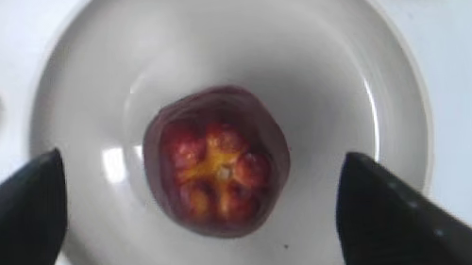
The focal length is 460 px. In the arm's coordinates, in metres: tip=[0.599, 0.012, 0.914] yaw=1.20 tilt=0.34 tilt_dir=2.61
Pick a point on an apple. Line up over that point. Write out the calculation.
Apple: pixel (216, 173)
Spot straight below the gripper: (189, 142)
Offset right in the picture ~ 0.010 m
Offset up in the picture ~ -0.012 m
Picture right, in the arm's axes = (cos(yaw), sin(yaw)) = (cos(1.20), sin(1.20)) = (0.362, 0.932)
Picture up, in the arm's axes = (-sin(yaw), cos(yaw)) = (-0.932, 0.362)
Move = offset right * picture right + offset up * picture up = 0.010 * (0.362, 0.932) + (-0.012) * (-0.932, 0.362) = (0.015, 0.005) m
New position = tip + move = (0.599, 0.012) + (0.015, 0.005) = (0.614, 0.017) m
Distance to move = sqrt(0.015**2 + 0.005**2) = 0.016 m
Lined up before the move (within 0.02 m)? 0.016 < 0.02, so yes
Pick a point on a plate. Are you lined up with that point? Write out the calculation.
Plate: pixel (379, 69)
Spot straight below the gripper: (189, 142)
Offset right in the picture ~ 0.112 m
Offset up in the picture ~ 0.029 m
Picture right, in the arm's axes = (cos(yaw), sin(yaw)) = (cos(1.20), sin(1.20)) = (0.362, 0.932)
Picture up, in the arm's axes = (-sin(yaw), cos(yaw)) = (-0.932, 0.362)
Move = offset right * picture right + offset up * picture up = 0.112 * (0.362, 0.932) + 0.029 * (-0.932, 0.362) = (0.014, 0.115) m
New position = tip + move = (0.599, 0.012) + (0.014, 0.115) = (0.613, 0.127) m
Distance to move = sqrt(0.014**2 + 0.115**2) = 0.116 m
Lined up (within 0.02 m)? 0.116 >= 0.02, so no
